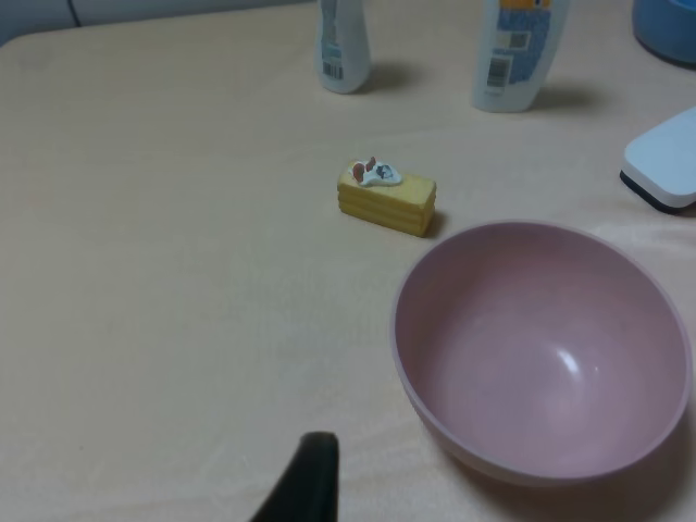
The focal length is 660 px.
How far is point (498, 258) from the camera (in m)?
0.404
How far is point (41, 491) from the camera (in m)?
0.380
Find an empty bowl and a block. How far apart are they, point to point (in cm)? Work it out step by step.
Empty bowl: at (541, 348), depth ~ 41.2 cm
Block: at (387, 196), depth ~ 46.4 cm
Gap across the image ~ 13.7 cm
Depth gap = 46.4 - 41.2 = 5.2 cm
Distance = sqrt(gap across the image**2 + depth gap**2) = sqrt(13.7**2 + 5.2**2) = 14.7 cm
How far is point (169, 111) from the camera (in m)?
0.578
